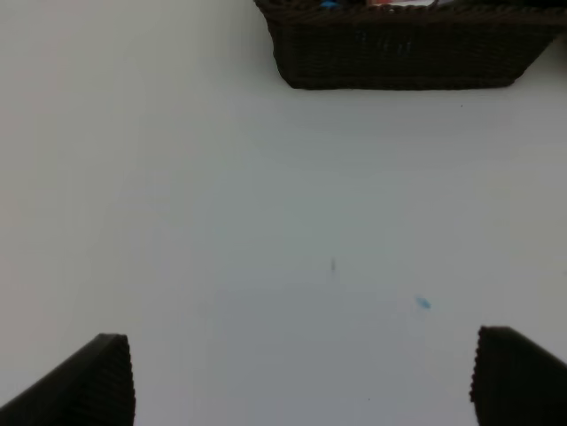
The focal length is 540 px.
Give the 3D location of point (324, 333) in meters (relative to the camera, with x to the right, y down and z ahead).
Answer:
(0.027, 0.087, 0.396)

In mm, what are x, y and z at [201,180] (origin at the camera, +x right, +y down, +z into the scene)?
(-75, -30, 468)

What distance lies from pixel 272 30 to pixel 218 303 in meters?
0.245

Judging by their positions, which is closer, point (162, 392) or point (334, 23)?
point (162, 392)

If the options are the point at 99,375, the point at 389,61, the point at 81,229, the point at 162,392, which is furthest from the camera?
the point at 389,61

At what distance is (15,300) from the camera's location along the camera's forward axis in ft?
1.301

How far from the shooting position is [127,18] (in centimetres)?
58.1

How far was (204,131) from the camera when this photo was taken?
0.499 m

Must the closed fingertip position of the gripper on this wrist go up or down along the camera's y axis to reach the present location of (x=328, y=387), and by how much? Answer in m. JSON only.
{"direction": "down", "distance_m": 0.089}

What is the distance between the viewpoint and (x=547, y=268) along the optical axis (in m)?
0.439

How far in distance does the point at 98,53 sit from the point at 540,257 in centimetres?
45.6

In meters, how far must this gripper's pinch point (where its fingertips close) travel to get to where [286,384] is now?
0.265

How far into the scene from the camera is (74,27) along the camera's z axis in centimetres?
56.8

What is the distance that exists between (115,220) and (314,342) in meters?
0.188

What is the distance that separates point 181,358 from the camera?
0.379 m

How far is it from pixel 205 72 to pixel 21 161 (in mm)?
191

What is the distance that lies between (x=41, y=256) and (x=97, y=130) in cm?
13.2

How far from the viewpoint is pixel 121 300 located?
0.402m

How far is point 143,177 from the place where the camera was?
466mm

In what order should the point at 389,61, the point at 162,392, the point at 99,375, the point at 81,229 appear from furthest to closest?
the point at 389,61 → the point at 81,229 → the point at 162,392 → the point at 99,375

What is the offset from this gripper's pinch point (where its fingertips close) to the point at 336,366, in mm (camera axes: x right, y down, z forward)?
(31, 77, 260)

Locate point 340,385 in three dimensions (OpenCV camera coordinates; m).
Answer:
(0.037, 0.118, 0.376)

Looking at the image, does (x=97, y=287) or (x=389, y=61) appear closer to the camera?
(x=97, y=287)

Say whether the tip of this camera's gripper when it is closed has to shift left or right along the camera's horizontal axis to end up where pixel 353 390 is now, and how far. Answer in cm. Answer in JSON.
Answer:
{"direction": "right", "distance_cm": 4.2}

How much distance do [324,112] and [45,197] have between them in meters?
0.261

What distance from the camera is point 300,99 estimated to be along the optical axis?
0.530 metres

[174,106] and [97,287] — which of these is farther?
[174,106]
